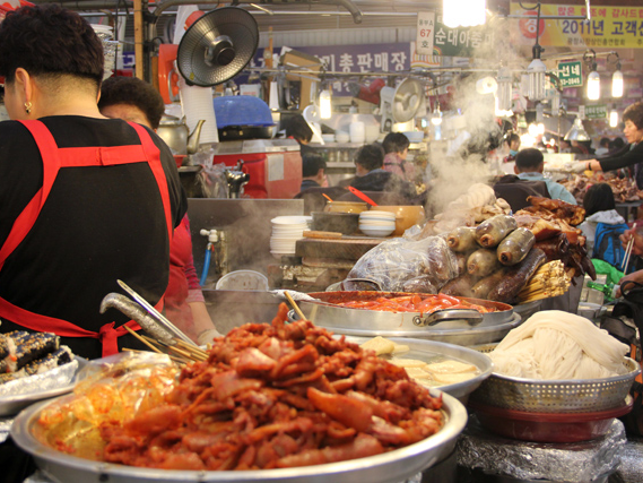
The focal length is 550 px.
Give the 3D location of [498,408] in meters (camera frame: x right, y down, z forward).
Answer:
(0.49, 0.46, 1.53)

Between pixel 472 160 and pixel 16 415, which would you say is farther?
pixel 472 160

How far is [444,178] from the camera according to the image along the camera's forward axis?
15.6 ft

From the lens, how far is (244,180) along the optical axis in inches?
202

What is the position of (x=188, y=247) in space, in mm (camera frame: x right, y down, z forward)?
(-644, 27, 2671)

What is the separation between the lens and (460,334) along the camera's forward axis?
1809mm

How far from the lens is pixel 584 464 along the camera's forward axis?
1.47 m

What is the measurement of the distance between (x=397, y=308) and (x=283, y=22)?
1269 cm

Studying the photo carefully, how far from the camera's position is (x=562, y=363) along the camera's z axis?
5.28ft

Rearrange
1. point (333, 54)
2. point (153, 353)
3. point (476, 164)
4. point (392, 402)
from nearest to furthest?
point (392, 402) → point (153, 353) → point (476, 164) → point (333, 54)

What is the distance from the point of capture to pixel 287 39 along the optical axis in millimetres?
14431

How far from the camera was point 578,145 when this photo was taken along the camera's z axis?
1615 centimetres

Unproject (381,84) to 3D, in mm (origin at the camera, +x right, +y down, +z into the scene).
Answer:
(1469, -3855, 13612)

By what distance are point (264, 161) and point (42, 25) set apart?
15.0 ft

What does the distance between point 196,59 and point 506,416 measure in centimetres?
391

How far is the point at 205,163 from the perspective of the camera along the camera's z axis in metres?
5.06

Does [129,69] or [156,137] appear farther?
[129,69]

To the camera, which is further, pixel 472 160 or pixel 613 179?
pixel 613 179

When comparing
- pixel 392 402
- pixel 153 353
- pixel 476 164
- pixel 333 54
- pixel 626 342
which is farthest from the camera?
pixel 333 54

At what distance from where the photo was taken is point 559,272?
2612 mm

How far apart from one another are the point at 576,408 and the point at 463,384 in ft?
1.49

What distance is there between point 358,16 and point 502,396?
442 centimetres

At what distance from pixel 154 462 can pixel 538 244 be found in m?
2.51
